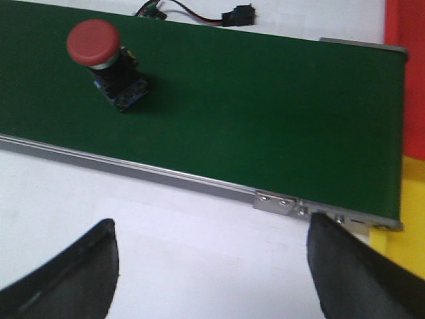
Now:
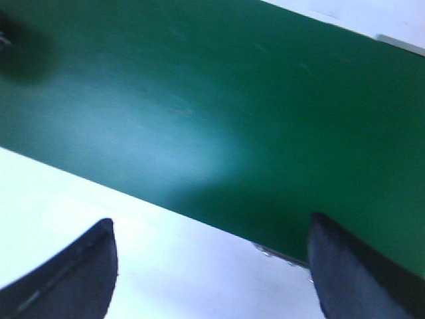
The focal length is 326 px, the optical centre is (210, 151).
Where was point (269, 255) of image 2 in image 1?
[275, 223]
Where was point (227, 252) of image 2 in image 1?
[240, 225]
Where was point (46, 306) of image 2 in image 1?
on the gripper
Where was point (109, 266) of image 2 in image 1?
on the gripper
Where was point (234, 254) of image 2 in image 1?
[245, 226]
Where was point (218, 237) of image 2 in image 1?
[231, 213]
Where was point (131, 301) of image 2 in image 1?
[166, 273]
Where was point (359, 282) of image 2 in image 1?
on the gripper
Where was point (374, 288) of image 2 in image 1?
on the gripper
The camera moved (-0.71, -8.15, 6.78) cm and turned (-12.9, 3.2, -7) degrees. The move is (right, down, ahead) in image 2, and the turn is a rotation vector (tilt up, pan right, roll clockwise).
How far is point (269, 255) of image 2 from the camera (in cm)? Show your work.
Match in image 1: (275, 223)
Lens distortion: small
Corrected for the turn = (275, 223) rotated by (12.9, -3.2, 7) degrees = (250, 154)
Disparity in y = 154 - 255 = -101 px
Pixels from centre = 154 - 151 = 3 px
Depth = (focal length * move down - pixels from centre * move ahead) / disparity = (326 * (-8.15) - 3 * 6.78) / (-101) = (-2656.9 - 20.34) / (-101) = -2677.24 / (-101) = 26.5 cm
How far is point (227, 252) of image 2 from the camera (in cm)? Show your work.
Match in image 1: (240, 225)
Lens distortion: small
Corrected for the turn = (240, 225) rotated by (12.9, -3.2, 7) degrees = (217, 152)
Disparity in y = 152 - 252 = -100 px
Pixels from centre = 152 - 151 = 1 px
Depth = (focal length * move down - pixels from centre * move ahead) / disparity = (326 * (-8.15) - 1 * 6.78) / (-100) = (-2656.9 - 6.78) / (-100) = -2663.68 / (-100) = 26.6 cm
